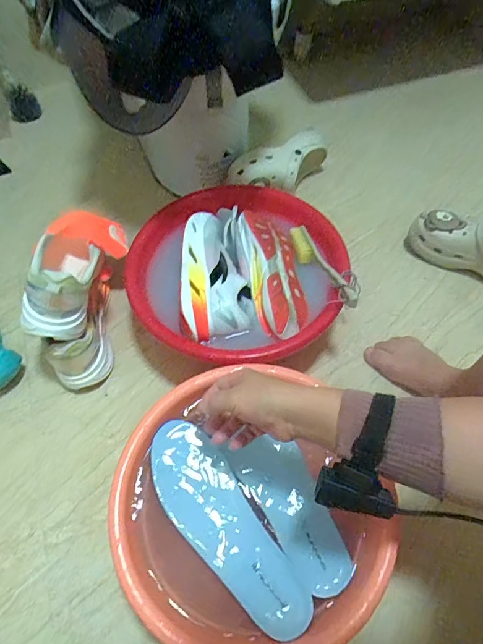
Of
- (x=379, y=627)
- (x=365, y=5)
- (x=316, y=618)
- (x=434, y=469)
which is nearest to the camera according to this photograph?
(x=434, y=469)

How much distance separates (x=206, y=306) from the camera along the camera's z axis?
0.617 meters

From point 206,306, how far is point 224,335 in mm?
52

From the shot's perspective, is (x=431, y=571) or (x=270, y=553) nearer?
(x=270, y=553)

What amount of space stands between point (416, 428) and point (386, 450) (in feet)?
0.111

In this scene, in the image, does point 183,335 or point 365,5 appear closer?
point 183,335

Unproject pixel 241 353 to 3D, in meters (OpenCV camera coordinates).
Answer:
(0.000, 0.047, 0.583)

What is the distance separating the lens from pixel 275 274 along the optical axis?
641mm

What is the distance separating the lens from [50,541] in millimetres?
568

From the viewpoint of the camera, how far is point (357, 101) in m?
1.072

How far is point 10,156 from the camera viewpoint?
3.354 ft

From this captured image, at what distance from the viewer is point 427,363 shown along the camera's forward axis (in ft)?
2.113

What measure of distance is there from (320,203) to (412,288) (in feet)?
1.065

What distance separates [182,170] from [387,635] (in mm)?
899

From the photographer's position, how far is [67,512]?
23.21 inches

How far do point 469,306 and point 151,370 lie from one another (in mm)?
609

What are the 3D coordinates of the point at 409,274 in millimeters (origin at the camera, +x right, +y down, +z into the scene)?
(341, -96, 806)

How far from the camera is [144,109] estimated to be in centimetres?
66.7

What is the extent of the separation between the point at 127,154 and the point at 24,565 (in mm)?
845

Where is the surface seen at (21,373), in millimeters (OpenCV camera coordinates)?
(-389, 91, 698)

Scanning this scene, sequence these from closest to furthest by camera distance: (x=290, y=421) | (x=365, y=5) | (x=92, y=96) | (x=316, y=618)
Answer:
1. (x=290, y=421)
2. (x=316, y=618)
3. (x=92, y=96)
4. (x=365, y=5)

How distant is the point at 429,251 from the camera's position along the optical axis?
0.792 metres

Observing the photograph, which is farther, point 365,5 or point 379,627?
point 365,5
